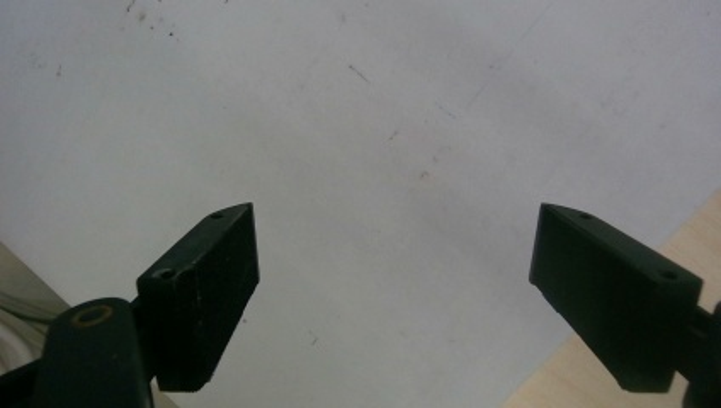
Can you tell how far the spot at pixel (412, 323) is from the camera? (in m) 0.208m.
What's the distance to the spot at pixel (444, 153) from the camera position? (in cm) 19.9cm.
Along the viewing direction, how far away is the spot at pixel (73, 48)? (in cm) 23.2cm.
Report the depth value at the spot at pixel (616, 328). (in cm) 7.2cm.
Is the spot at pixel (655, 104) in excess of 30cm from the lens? No.
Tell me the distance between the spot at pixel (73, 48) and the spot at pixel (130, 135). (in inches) 2.6in.
